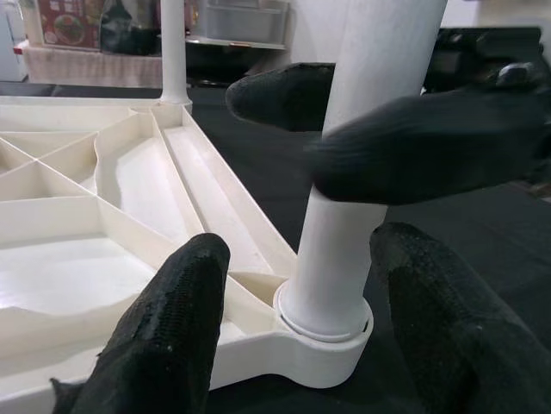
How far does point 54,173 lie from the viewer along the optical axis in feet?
0.99

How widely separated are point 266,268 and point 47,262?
155mm

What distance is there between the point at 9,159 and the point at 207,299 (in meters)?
0.37

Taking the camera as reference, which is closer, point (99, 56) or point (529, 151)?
point (529, 151)

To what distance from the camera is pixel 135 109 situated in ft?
1.70

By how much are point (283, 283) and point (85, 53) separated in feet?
4.20

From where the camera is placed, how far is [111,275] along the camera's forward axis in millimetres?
240

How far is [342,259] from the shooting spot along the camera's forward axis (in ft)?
0.53

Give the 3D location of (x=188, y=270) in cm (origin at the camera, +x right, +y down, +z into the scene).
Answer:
(-2.1, 1.5, 7.8)

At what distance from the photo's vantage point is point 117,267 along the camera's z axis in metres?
0.25

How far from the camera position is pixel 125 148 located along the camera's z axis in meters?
0.43

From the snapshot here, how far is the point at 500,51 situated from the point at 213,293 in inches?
4.75

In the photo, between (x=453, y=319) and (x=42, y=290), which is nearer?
(x=453, y=319)

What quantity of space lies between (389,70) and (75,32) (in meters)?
1.35

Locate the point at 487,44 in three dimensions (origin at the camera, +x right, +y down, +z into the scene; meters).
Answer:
(0.070, -0.054, 0.119)

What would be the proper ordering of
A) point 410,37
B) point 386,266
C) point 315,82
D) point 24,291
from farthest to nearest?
point 24,291, point 315,82, point 410,37, point 386,266

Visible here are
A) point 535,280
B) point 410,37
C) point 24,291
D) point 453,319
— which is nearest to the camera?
point 453,319

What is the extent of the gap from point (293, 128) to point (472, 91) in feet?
0.31

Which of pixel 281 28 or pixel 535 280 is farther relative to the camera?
pixel 281 28

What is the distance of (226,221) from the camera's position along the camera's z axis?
317 millimetres

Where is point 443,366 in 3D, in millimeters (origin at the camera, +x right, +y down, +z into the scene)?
(29, 29, 63)

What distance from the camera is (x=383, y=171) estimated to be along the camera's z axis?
0.260 feet

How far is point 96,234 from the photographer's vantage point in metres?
0.28
